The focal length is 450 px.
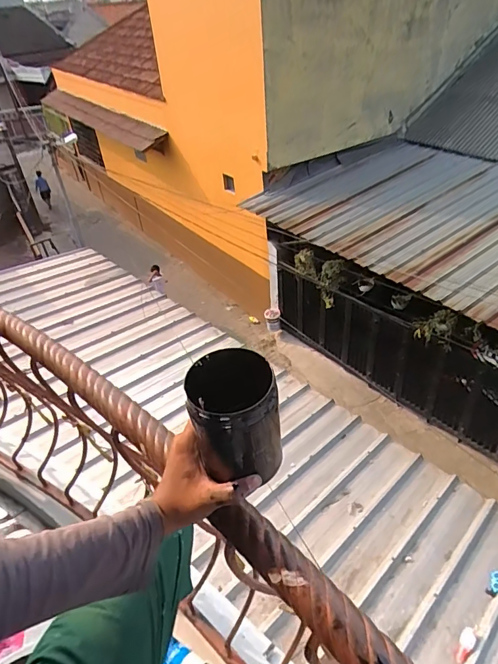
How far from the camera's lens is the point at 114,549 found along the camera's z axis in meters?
0.432

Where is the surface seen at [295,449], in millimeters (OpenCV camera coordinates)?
(298, 754, 2864)

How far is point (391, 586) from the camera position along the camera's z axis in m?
2.299

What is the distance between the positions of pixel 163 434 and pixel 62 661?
0.846ft

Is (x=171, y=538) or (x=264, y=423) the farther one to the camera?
(x=171, y=538)

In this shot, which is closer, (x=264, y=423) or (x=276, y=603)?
(x=264, y=423)

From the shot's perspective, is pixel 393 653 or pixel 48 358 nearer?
pixel 393 653

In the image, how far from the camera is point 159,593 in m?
0.555

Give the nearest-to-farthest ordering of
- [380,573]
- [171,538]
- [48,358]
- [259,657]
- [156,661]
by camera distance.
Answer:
[156,661]
[171,538]
[48,358]
[259,657]
[380,573]

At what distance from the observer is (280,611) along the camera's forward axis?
213.1 cm

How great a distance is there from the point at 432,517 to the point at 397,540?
0.917ft

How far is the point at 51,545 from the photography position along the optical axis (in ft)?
1.351

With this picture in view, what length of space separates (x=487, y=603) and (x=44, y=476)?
7.100 ft

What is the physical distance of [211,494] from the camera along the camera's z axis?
448mm

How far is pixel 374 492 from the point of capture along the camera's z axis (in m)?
2.681

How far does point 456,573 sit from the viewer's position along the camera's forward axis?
229.5 cm

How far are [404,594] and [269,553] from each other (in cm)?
223.6

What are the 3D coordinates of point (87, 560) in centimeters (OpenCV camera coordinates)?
(-15.3, 21.5, 42.0)

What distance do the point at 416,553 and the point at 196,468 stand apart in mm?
2375

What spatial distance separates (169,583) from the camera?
0.577 metres

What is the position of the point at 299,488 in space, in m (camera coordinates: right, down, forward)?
(0.308, 0.956, 2.729)

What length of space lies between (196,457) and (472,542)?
8.351 ft

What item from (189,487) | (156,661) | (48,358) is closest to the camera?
(189,487)
